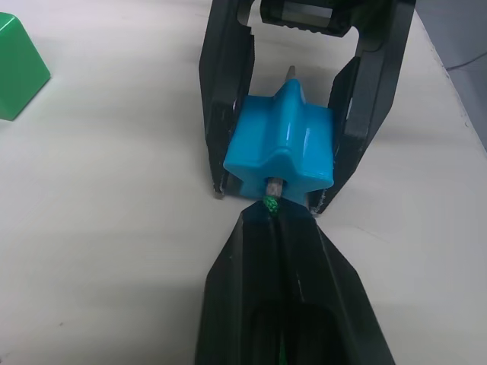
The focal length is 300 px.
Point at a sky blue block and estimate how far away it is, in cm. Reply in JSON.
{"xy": [281, 147], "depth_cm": 8.3}
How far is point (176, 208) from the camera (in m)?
0.105
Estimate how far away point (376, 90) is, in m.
0.089
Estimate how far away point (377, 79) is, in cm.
8.9
